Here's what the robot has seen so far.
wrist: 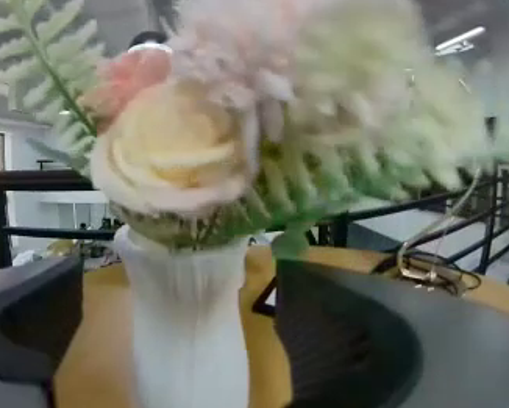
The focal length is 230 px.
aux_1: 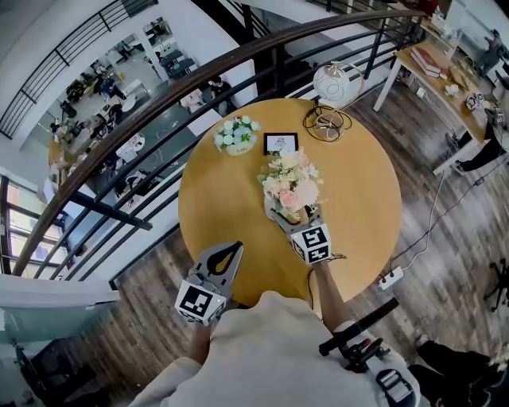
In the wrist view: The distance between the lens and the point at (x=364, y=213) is 0.96 metres.
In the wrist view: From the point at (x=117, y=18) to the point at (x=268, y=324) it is 4.56 metres.
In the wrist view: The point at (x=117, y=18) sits 2.68 metres from the camera.
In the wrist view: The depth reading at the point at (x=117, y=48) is 3.71 metres.
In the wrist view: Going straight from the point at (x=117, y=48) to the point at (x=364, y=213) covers 5.39 metres.
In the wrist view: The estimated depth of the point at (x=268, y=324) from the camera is 0.38 metres.
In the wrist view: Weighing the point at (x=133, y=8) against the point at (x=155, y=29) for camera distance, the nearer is the point at (x=133, y=8).
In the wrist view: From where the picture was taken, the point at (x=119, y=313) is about 0.38 metres away.
